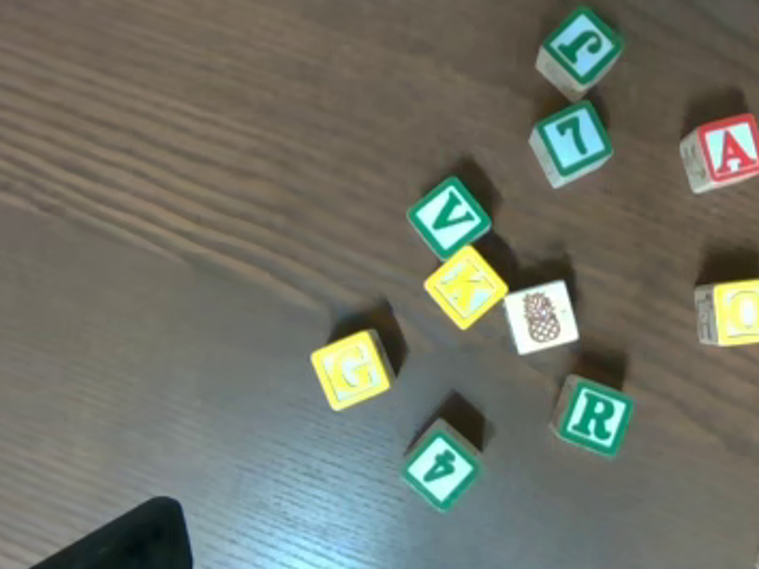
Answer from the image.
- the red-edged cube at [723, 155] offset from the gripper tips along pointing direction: 26.3 cm
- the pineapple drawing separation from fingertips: 24.2 cm
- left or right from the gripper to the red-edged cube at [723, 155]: right
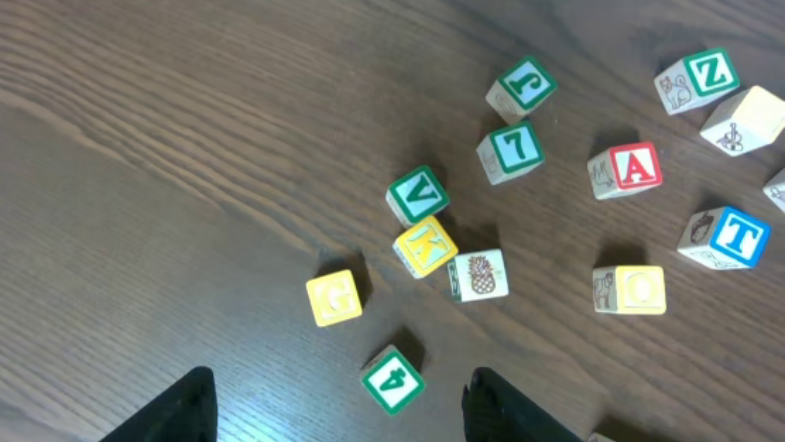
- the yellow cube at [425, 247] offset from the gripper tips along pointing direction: 18.9 cm
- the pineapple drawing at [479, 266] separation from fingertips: 21.6 cm
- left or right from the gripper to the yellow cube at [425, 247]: right
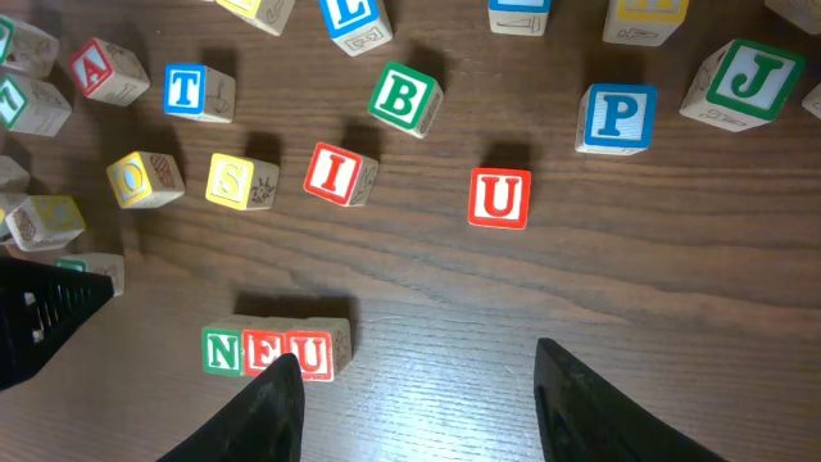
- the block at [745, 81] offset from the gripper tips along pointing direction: 12.5 cm
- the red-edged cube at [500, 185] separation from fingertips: 14.2 cm
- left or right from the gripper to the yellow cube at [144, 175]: left
